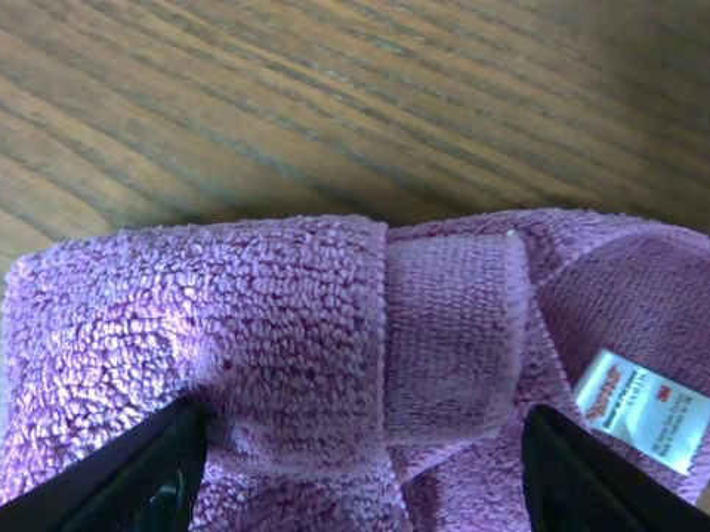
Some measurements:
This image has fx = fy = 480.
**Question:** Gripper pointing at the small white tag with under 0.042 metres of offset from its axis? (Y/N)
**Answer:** N

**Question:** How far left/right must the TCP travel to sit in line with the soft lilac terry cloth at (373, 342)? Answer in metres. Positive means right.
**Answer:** +0.003

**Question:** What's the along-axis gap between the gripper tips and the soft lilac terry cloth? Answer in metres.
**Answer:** 0.010

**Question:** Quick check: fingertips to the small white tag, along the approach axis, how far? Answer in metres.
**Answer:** 0.022

